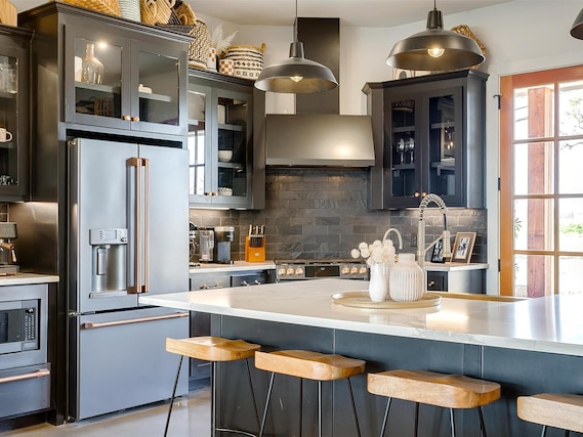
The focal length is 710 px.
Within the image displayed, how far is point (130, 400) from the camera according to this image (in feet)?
15.0

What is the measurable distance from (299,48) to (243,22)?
9.48ft

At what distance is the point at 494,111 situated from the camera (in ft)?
18.7

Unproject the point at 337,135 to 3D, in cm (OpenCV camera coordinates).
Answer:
(39, -70, 594)

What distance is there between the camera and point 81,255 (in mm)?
4346

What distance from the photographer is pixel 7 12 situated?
4.45m

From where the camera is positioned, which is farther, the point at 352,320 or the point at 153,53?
the point at 153,53

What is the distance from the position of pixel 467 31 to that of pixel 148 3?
8.22 feet

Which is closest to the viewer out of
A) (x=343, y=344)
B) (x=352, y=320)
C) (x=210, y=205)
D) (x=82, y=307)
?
(x=352, y=320)

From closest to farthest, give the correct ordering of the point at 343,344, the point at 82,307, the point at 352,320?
the point at 352,320, the point at 343,344, the point at 82,307

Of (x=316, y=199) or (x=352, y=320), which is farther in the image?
(x=316, y=199)

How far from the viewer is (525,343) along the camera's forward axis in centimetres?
215

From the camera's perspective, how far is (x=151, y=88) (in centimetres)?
490

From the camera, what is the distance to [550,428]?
248 cm

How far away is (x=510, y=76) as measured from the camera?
563 cm

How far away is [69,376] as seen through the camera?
14.2 ft

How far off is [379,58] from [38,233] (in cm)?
335

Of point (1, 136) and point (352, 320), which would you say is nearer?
point (352, 320)

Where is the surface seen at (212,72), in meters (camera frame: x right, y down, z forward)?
(-0.63, -1.16, 5.62)

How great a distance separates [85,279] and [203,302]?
1552 mm

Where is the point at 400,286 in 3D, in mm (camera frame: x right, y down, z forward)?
(459, 286, 2993)

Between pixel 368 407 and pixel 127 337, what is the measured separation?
2.10 meters

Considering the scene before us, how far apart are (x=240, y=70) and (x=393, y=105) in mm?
1322
